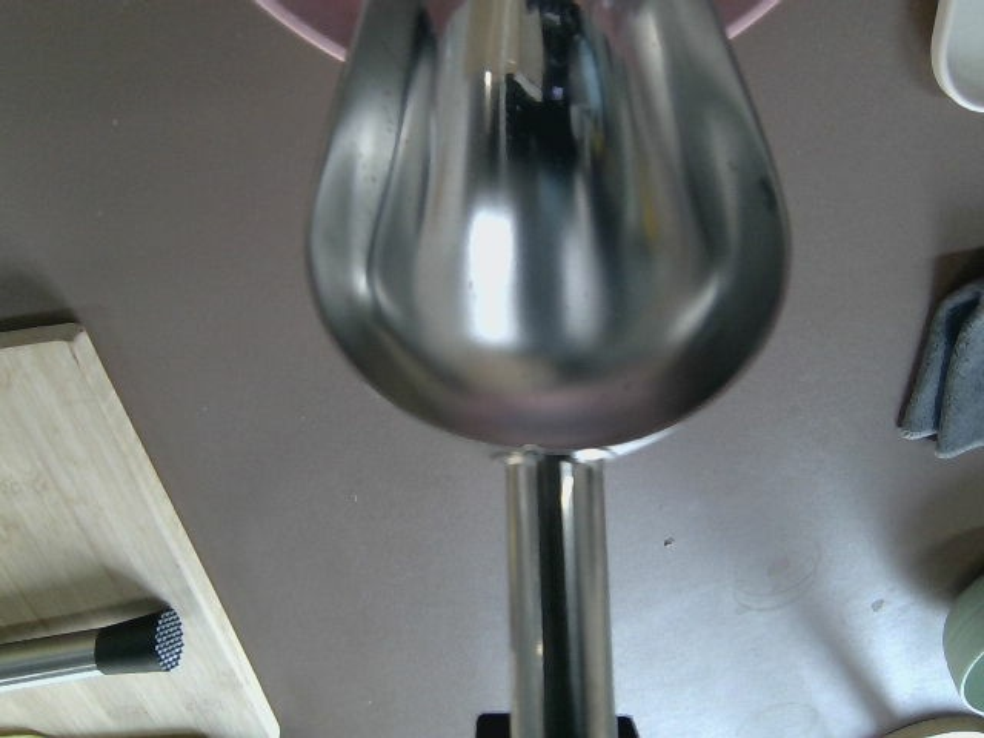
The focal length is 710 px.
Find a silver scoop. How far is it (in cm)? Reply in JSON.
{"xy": [548, 226], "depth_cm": 12.4}
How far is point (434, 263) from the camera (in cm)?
12.8
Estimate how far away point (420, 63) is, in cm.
13.4
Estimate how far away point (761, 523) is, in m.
0.439
